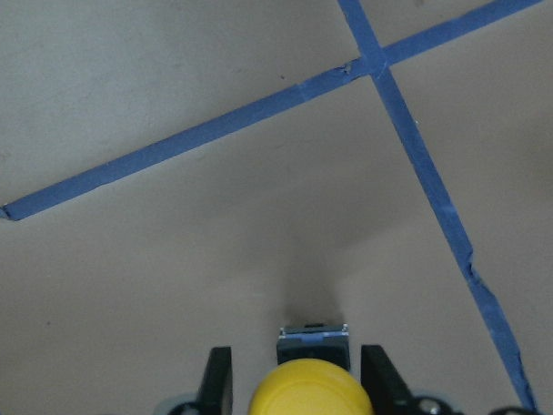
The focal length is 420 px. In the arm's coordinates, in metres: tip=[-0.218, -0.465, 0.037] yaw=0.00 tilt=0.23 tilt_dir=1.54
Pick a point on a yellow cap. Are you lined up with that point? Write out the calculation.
Yellow cap: at (312, 402)
Where the gripper would land: (295, 371)
Offset right in the image ≈ 0.003 m
Offset up in the image ≈ -0.002 m
Image right, in the arm's axes = (cos(yaw), sin(yaw)) = (cos(0.00), sin(0.00)) = (1.000, 0.000)
Image up, in the arm's axes = (-sin(yaw), cos(yaw)) = (0.000, 1.000)
Move = offset right × image right + offset up × image up = 0.003 × (1.000, 0.000) + (-0.002) × (0.000, 1.000) = (0.003, -0.002) m
Target = tip + move = (-0.218, -0.465) + (0.003, -0.002) = (-0.215, -0.467) m
Distance to move = √(0.003² + (-0.002)²) = 0.004 m
Lined up (within 0.02 m)? 0.004 < 0.02, so yes
